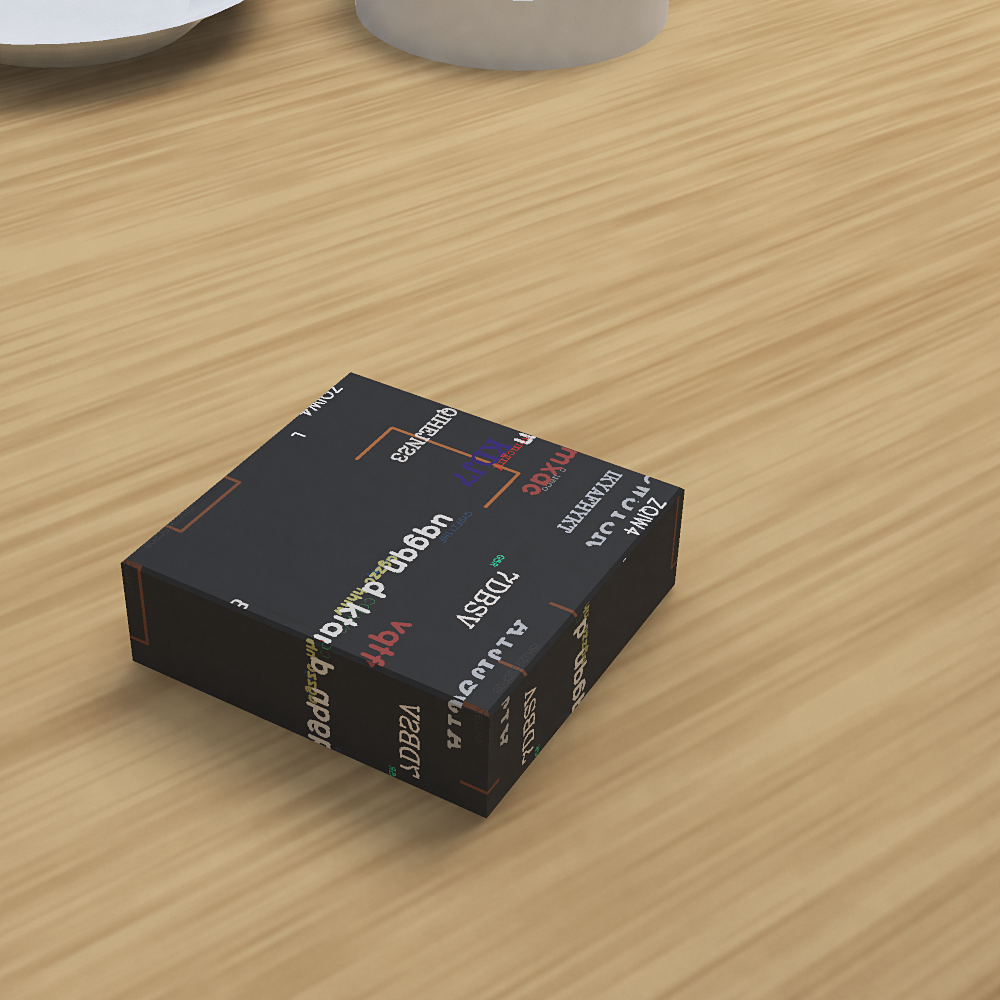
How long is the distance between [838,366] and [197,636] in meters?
0.192

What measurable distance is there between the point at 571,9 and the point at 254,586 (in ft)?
1.017

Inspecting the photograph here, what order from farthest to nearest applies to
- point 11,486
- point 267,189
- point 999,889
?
point 267,189 → point 11,486 → point 999,889

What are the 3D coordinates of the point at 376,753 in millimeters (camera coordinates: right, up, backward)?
(-23, -48, -351)

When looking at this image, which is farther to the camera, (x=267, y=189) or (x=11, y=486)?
(x=267, y=189)

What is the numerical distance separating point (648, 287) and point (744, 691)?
159mm

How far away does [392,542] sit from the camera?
1.205ft

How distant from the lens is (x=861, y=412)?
0.456m

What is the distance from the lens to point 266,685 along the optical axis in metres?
0.358

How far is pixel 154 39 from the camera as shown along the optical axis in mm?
603

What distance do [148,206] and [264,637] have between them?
21.9 centimetres

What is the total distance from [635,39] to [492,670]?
344 mm

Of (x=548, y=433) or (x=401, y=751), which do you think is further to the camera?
(x=548, y=433)

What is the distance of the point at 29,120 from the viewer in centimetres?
57.3

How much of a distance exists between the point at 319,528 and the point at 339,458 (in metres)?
0.024

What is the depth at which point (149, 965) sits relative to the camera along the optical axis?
317mm

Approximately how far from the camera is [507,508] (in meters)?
0.377

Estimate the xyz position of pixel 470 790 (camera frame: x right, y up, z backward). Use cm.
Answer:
(-0.5, -5.3, -34.3)

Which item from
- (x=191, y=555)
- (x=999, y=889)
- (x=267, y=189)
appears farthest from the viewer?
(x=267, y=189)

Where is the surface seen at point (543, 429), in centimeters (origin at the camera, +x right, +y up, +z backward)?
(1.0, 1.7, -44.7)

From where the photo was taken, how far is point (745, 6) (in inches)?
25.97

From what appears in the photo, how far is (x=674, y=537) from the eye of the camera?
1.277 ft
